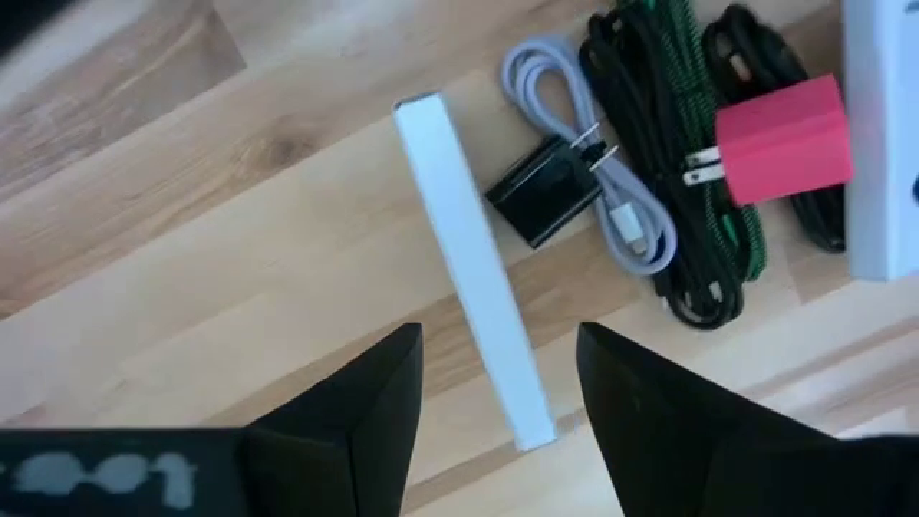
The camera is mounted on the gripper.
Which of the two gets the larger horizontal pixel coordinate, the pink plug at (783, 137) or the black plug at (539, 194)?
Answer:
The pink plug.
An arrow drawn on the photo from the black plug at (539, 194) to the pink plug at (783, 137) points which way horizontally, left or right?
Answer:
Right.
